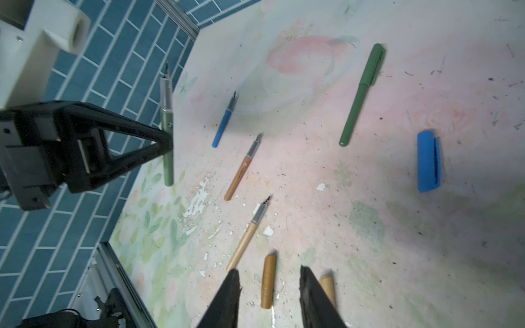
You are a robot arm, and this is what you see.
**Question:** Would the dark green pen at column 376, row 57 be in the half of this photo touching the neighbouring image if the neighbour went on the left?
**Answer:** no

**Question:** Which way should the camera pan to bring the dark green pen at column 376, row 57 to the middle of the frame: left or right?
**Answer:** right

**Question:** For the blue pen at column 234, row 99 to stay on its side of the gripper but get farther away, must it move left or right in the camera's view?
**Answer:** left

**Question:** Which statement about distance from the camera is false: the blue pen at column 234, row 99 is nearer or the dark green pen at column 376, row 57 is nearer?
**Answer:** the blue pen is nearer

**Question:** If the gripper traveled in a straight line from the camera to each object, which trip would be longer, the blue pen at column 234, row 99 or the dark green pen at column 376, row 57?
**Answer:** the blue pen

